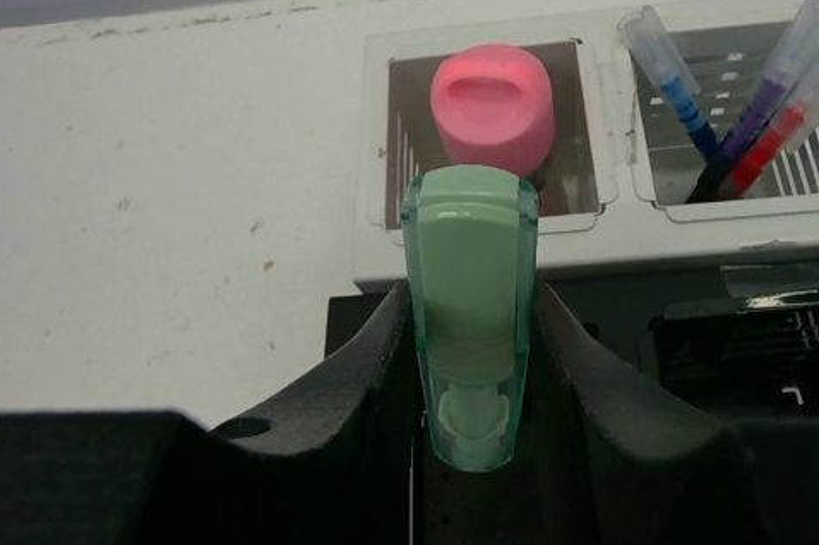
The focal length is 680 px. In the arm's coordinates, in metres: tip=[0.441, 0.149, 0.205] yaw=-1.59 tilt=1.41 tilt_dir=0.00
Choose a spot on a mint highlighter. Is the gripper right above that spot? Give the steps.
Mint highlighter: at (468, 240)
Going straight down, the gripper lands at: (475, 288)
Offset right in the image ≈ 0.004 m
Offset up in the image ≈ -0.005 m (measured in the arm's xy plane; from this camera angle, the point appears above the landing spot)
Image right, in the arm's axes = (cos(yaw), sin(yaw)) = (cos(-1.59), sin(-1.59)) = (-0.019, -1.000)
Image up, in the arm's axes = (-sin(yaw), cos(yaw)) = (1.000, -0.019)
Move = offset right · image right + offset up · image up = 0.004 · (-0.019, -1.000) + (-0.005) · (1.000, -0.019) = (-0.005, -0.004) m
New position = tip + move = (0.441, 0.149) + (-0.005, -0.004) = (0.436, 0.145) m
Length of the move = √((-0.005)² + (-0.004)²) = 0.006 m
Lined up (within 0.02 m)? 0.006 < 0.02, so yes
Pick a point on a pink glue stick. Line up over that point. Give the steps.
Pink glue stick: at (492, 105)
Going straight down, the gripper lands at: (475, 288)
Offset right in the image ≈ 0.000 m
Offset up in the image ≈ 0.081 m
Image right, in the arm's axes = (cos(yaw), sin(yaw)) = (cos(-1.59), sin(-1.59)) = (-0.019, -1.000)
Image up, in the arm's axes = (-sin(yaw), cos(yaw)) = (1.000, -0.019)
Move = offset right · image right + offset up · image up = 0.000 · (-0.019, -1.000) + 0.081 · (1.000, -0.019) = (0.081, -0.002) m
New position = tip + move = (0.441, 0.149) + (0.081, -0.002) = (0.522, 0.147) m
Length of the move = √(0.081² + (-0.002)²) = 0.081 m
Lined up already (within 0.02 m)? 0.081 ≥ 0.02, so no
